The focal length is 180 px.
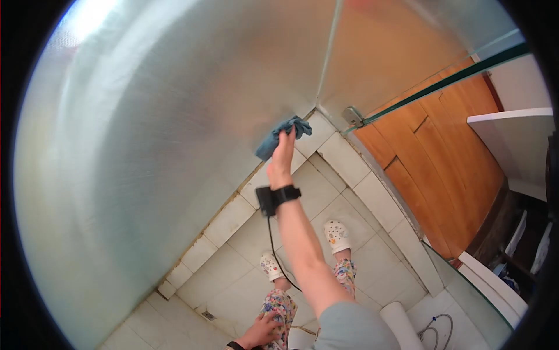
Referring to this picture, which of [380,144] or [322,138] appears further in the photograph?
[380,144]

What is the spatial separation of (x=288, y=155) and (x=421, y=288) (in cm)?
129.6

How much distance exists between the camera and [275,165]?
1.366 ft

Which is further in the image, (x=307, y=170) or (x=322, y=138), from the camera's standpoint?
(x=307, y=170)

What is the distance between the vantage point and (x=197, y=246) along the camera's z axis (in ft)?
2.567

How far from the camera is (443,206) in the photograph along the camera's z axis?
0.763m

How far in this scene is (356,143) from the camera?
26.19 inches

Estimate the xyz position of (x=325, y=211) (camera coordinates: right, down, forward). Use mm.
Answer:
(173, 159, 792)

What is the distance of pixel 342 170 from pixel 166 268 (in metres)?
1.098

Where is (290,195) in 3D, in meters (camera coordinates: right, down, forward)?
(0.008, 0.042, 0.399)

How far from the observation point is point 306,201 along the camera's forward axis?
0.784 m

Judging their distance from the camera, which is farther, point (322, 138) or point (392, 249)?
point (392, 249)

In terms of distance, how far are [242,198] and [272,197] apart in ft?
1.230

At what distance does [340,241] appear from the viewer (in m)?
0.734

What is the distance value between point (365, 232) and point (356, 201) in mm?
174

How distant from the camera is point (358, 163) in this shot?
675mm

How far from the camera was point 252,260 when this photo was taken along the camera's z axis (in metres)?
0.855

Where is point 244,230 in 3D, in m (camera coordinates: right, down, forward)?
(-0.212, 0.266, 0.841)

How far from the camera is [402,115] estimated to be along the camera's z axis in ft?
2.349

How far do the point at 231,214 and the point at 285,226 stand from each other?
0.441m

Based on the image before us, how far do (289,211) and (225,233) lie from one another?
50.8 cm
